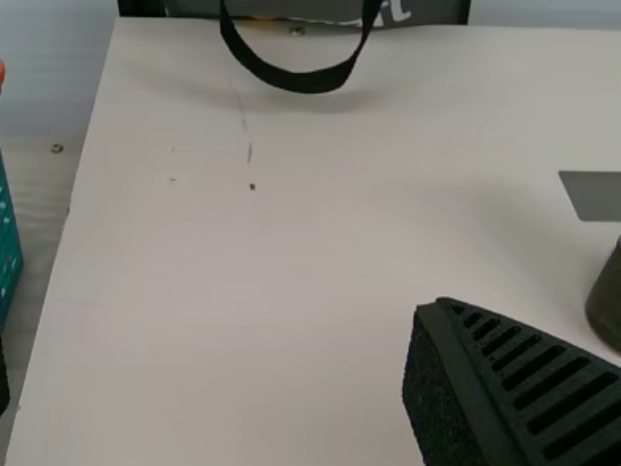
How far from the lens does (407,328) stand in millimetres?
379

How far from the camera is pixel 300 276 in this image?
396mm

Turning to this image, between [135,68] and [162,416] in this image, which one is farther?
[135,68]

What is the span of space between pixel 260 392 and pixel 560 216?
0.253m

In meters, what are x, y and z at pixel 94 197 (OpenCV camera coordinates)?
(-0.152, -0.025, 0.424)

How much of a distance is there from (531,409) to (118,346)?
300mm

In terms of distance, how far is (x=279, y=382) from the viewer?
0.345m

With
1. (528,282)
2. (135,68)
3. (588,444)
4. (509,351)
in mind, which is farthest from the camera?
(135,68)

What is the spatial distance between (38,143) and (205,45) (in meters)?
0.240

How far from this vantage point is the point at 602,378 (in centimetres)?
9.3

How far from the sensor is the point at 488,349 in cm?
10.5

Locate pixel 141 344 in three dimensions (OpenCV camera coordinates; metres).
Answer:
(-0.099, 0.065, 0.352)

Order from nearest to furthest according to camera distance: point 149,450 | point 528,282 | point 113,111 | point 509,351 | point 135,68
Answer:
point 509,351
point 149,450
point 528,282
point 113,111
point 135,68

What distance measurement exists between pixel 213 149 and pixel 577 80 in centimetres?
33.0

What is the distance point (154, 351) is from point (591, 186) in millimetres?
339

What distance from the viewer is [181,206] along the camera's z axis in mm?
425

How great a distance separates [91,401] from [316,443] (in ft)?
0.408

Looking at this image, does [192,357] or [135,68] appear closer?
[192,357]

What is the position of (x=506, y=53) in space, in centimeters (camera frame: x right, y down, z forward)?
(17.6, -16.3, 58.6)

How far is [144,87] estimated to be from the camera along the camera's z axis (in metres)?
0.509

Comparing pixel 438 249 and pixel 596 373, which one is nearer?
pixel 596 373

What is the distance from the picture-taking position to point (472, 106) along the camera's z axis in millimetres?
529

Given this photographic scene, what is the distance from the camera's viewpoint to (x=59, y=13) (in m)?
0.742
